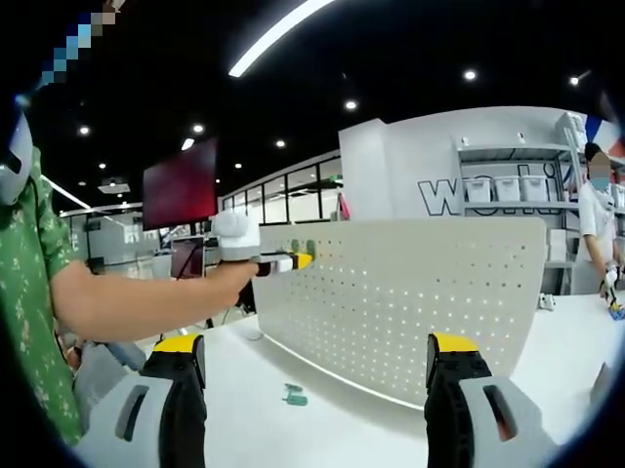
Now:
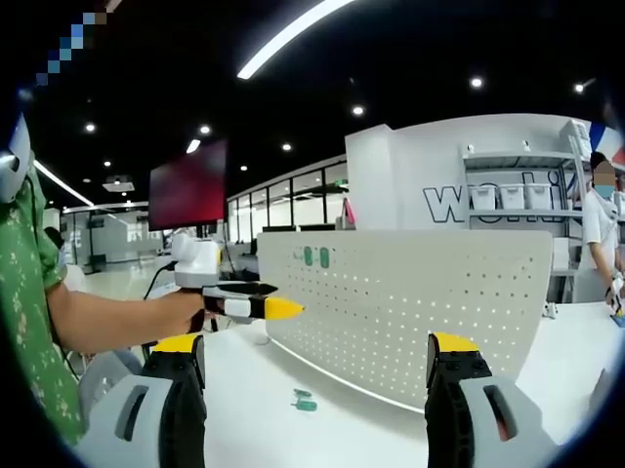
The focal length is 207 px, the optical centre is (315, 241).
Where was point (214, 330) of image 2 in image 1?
[209, 327]
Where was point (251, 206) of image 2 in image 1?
[246, 203]
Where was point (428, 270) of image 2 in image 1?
[418, 260]
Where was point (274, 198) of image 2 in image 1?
[270, 195]
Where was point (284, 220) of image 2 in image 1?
[280, 217]
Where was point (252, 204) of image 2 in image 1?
[247, 201]
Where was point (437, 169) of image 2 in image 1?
[432, 162]
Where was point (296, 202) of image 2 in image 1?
[291, 198]
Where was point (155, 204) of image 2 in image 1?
[149, 204]
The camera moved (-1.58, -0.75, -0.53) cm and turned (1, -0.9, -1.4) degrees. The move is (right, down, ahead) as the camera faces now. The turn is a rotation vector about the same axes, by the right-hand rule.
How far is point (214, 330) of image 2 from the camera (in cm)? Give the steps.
In image 1: (209, 327)
Lens distortion: too large to triangulate
Depth ~ 93.1 cm
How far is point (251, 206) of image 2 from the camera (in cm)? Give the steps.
In image 1: (246, 203)
Lens distortion: small
With the camera's turn undone = (246, 203) rotated by (-1, 0.9, 1.4) degrees = (251, 205)
Shift in y = 205 - 206 = -1 px, too small to triangulate
Depth ~ 586.1 cm
